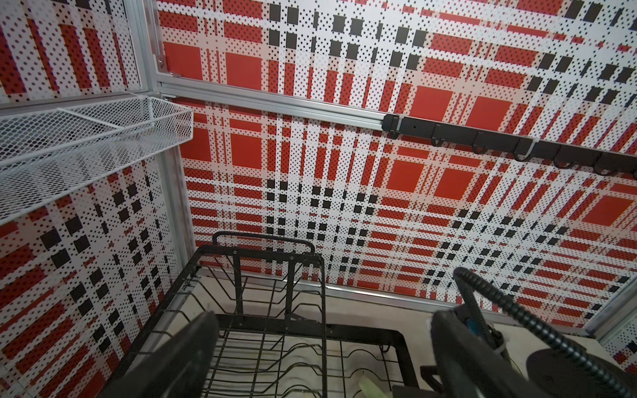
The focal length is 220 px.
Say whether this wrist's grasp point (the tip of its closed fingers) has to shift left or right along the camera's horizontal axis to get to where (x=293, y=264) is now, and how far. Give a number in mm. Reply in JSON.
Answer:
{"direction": "left", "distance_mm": 50}

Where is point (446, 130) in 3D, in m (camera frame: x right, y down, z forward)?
(0.232, -0.116, 0.419)

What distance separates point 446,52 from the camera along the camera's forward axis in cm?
39.4

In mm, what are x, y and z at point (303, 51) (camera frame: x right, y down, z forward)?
(-34, -247, 405)

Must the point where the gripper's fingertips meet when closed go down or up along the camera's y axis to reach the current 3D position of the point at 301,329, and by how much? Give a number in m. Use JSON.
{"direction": "down", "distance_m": 0.219}

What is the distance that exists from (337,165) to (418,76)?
0.223m

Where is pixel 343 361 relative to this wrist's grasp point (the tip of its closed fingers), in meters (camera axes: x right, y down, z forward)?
(0.045, 0.273, 0.374)

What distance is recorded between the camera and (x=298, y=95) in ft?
1.446

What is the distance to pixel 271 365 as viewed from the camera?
17.38 inches

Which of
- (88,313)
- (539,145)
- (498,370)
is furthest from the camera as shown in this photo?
(539,145)

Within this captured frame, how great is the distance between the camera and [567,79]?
0.402 metres

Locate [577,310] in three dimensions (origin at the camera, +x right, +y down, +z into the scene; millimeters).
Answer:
(749, 312, 652)

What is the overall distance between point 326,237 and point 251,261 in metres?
0.237

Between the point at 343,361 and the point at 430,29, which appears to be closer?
the point at 430,29

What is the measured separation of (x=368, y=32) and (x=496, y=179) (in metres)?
0.408

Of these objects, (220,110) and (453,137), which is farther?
(220,110)

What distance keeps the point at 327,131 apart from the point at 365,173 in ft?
0.417

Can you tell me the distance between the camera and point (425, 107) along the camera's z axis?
43.9 centimetres

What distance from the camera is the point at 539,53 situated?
0.386m

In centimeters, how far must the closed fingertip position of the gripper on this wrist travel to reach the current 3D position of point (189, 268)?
31.9

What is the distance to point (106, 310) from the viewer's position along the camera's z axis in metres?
0.416

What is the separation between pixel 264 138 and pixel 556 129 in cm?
59.2

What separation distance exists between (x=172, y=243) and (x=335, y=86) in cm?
54.4

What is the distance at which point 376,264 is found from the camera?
25.96 inches

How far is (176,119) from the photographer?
0.402 meters

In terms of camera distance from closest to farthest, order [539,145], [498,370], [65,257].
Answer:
[498,370] → [65,257] → [539,145]

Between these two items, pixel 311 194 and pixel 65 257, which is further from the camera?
pixel 311 194
